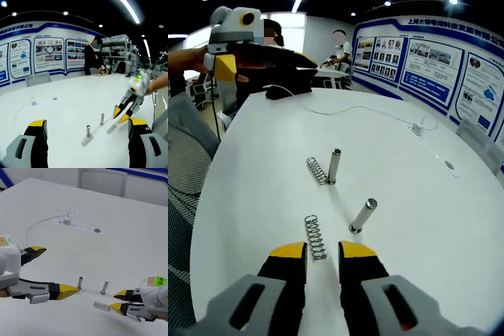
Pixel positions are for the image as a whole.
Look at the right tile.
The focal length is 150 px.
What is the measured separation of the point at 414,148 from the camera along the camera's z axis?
0.38 meters

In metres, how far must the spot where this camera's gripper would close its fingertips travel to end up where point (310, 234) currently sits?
0.04

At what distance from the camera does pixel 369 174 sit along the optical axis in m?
0.26

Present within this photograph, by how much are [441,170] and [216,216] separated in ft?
1.58

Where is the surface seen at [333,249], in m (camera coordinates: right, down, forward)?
(-0.002, 0.092, 0.149)

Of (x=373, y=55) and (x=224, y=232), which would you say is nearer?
(x=224, y=232)

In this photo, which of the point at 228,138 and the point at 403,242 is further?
the point at 228,138

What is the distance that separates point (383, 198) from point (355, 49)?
4852mm

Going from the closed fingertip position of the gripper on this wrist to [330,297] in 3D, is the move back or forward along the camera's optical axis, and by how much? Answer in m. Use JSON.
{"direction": "back", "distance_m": 0.018}

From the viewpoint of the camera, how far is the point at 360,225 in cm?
16.0

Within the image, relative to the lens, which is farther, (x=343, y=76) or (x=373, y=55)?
(x=373, y=55)

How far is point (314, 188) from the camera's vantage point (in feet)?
0.70

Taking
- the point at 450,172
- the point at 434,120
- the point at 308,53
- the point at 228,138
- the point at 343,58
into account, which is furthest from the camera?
the point at 308,53

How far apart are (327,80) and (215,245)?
8.157ft

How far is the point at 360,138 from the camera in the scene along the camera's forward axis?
0.35 m

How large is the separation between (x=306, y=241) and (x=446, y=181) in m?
0.35

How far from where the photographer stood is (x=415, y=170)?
295 mm

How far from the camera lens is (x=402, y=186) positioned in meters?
0.25

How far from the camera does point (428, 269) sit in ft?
0.44

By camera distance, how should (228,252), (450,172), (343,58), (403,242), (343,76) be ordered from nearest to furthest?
(228,252), (403,242), (450,172), (343,76), (343,58)

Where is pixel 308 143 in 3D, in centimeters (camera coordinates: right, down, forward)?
(-5.6, -5.0, 29.5)

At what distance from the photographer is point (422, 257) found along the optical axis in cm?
14.9

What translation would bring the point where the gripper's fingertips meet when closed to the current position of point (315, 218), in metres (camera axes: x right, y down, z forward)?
(-0.019, -0.004, 0.050)

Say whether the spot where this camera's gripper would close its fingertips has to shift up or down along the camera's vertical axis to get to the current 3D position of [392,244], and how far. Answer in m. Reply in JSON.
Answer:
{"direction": "down", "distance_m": 0.031}

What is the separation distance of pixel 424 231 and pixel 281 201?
0.22 meters

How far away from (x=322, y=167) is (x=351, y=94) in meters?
0.61

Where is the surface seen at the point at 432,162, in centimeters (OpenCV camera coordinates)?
(26.7, -1.7, 34.3)
